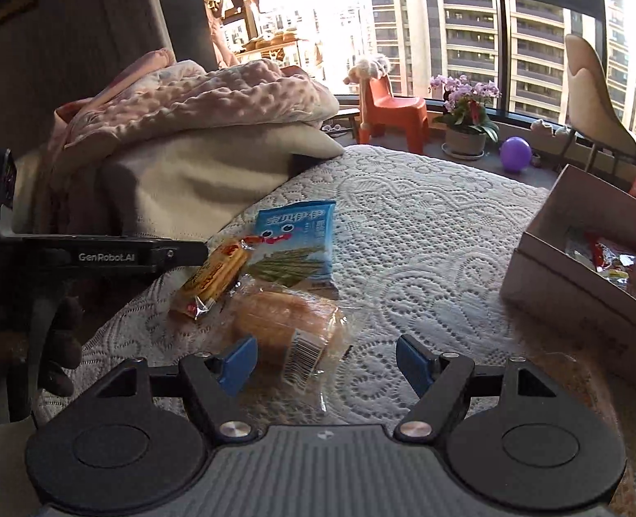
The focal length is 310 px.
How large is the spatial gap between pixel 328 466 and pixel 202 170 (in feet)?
1.110

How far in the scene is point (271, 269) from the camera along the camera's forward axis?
0.889ft

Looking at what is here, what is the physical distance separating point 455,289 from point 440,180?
0.198 meters

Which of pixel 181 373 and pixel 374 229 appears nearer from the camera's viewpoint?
pixel 181 373

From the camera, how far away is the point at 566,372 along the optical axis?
0.533 feet

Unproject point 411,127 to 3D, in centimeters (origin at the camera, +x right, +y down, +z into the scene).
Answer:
(54.4, -77.0, 162.3)

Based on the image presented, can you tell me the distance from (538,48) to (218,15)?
2064 millimetres

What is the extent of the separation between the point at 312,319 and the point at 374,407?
0.072m

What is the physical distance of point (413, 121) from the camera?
5.247 feet

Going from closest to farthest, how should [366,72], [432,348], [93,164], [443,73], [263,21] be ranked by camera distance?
[432,348] < [93,164] < [366,72] < [443,73] < [263,21]

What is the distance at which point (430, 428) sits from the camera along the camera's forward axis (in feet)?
0.179

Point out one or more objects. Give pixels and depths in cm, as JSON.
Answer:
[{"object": "blue bag", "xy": [299, 245], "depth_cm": 29.0}, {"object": "purple ball", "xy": [516, 153], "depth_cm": 138.9}, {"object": "yellow pack", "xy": [217, 273], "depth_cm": 26.0}]

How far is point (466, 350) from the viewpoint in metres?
0.199

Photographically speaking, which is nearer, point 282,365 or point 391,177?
point 282,365

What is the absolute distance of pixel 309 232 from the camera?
0.304m

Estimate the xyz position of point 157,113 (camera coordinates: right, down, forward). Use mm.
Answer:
(-186, -169, 292)

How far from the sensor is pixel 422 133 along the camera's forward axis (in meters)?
1.661

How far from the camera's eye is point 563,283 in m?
0.168
